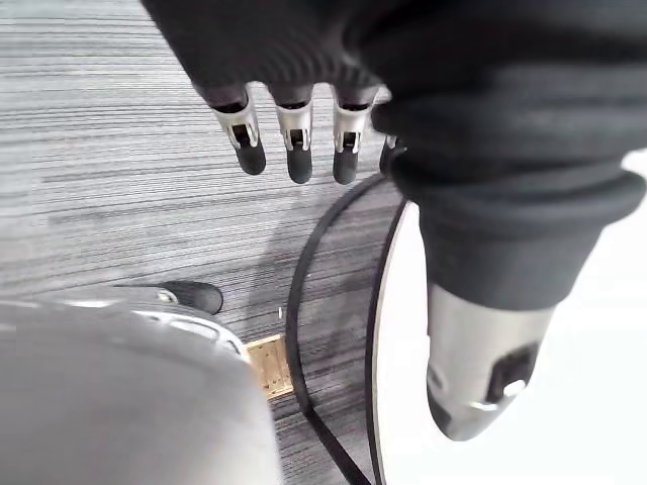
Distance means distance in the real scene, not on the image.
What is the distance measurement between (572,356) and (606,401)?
0.248ft

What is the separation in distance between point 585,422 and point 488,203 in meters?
0.431

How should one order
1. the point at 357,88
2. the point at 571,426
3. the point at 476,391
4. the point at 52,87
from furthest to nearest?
the point at 52,87
the point at 571,426
the point at 357,88
the point at 476,391

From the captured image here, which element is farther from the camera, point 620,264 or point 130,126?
point 130,126

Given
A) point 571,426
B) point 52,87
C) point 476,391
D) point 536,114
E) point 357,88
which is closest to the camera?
point 536,114

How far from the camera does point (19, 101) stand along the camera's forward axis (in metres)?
0.506

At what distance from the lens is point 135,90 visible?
1.853ft

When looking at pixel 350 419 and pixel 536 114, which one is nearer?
pixel 536 114

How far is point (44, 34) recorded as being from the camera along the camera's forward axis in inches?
20.61

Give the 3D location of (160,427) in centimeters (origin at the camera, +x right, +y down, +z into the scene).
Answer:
(-9.2, 9.4, 16.3)

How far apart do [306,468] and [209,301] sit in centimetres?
37.4

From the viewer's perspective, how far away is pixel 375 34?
0.190 feet

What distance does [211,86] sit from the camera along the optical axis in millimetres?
99

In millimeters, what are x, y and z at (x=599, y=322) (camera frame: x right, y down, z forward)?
(319, 86, 364)

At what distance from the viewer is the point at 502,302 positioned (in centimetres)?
6.1

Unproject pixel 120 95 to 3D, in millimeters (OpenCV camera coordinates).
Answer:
(-384, -282, 556)

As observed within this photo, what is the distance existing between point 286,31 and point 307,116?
0.101 metres

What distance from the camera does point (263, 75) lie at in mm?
87

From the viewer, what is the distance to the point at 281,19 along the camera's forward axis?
6.5 cm

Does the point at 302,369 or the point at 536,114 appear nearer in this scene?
the point at 536,114

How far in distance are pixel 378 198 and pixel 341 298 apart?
24.6 centimetres

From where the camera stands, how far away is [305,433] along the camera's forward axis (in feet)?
1.965

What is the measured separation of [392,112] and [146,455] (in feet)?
0.583
